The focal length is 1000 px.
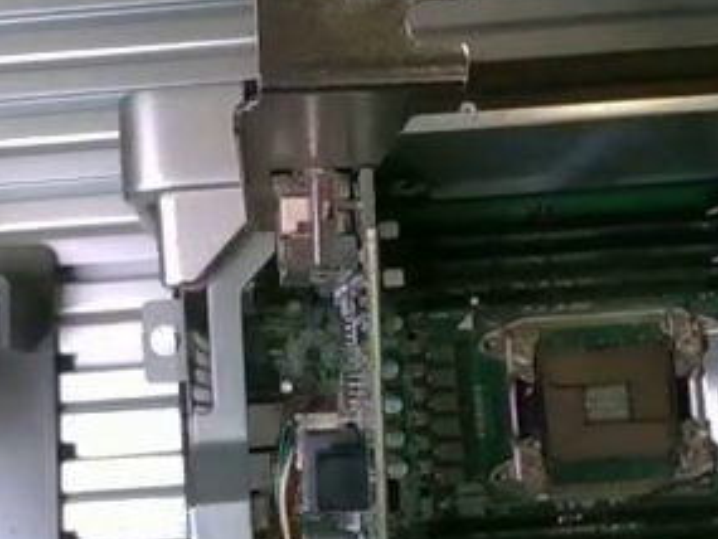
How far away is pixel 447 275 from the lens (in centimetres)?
43.1

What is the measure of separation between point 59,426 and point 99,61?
0.558 ft

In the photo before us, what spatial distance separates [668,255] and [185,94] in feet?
0.80

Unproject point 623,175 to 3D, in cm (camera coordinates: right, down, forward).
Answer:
(10.9, -3.9, 43.1)

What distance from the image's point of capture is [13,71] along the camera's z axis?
45.2cm

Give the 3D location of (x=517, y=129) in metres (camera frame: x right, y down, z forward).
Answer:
(0.046, -0.041, 0.304)

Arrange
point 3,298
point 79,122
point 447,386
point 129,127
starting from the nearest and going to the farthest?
point 129,127, point 3,298, point 447,386, point 79,122

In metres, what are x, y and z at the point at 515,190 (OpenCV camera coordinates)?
(0.066, -0.034, 0.439)

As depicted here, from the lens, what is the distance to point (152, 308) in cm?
28.8

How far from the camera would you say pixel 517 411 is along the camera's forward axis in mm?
426

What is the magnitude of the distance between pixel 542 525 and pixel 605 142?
6.42 inches

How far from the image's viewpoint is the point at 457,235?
0.43 meters

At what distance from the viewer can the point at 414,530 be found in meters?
0.42

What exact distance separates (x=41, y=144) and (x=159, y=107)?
7.49 inches

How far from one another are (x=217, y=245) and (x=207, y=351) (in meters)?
0.03

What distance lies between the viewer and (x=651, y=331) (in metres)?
0.44

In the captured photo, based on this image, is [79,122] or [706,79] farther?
[79,122]

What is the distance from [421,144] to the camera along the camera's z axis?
322 mm

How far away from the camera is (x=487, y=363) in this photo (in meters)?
0.43

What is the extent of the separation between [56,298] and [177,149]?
0.19 metres

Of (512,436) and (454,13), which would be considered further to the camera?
(454,13)

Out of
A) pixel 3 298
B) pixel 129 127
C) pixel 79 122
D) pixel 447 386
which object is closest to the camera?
pixel 129 127

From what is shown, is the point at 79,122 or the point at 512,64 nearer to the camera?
the point at 512,64
